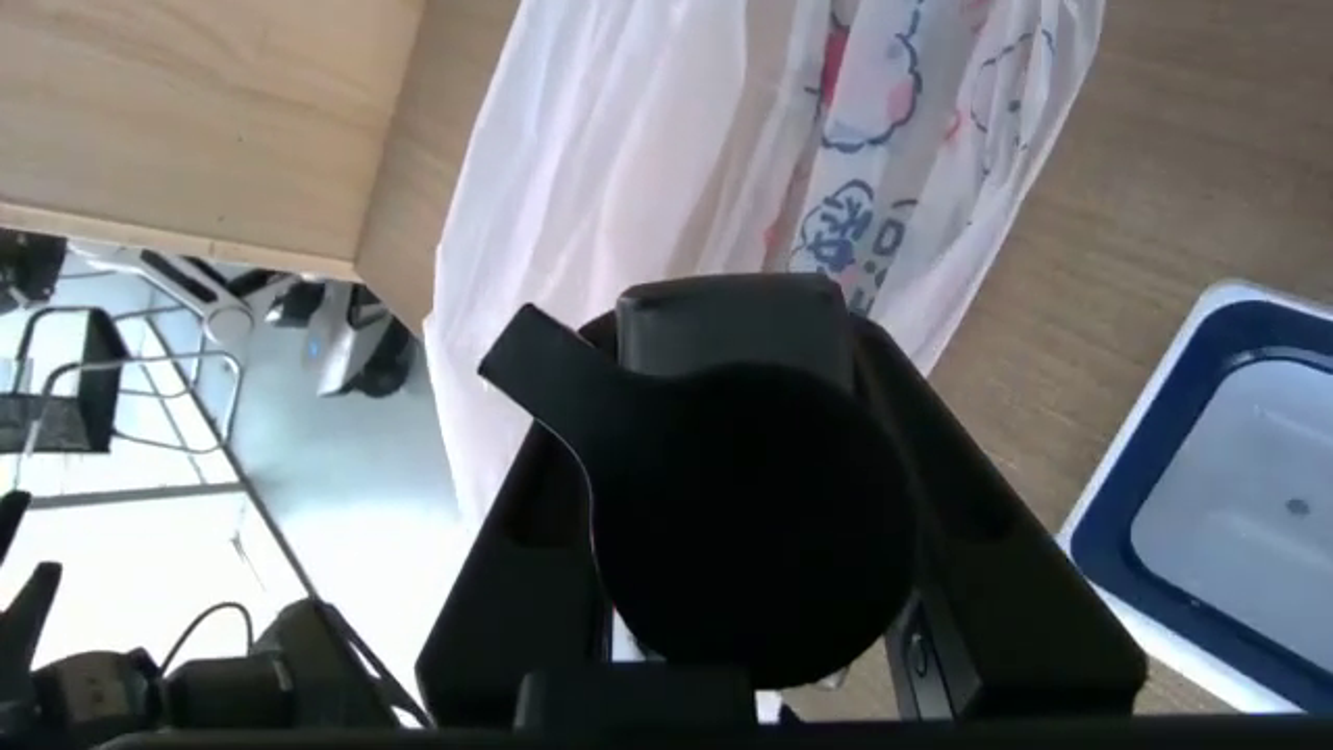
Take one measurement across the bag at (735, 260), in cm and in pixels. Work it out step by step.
Physical size ≈ 20.5 cm
Endpoints: (438, 260), (992, 260)
Size in the image = 992 - 438 = 554 px
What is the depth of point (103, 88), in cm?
45.9
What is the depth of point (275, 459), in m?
2.51
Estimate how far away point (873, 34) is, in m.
0.30
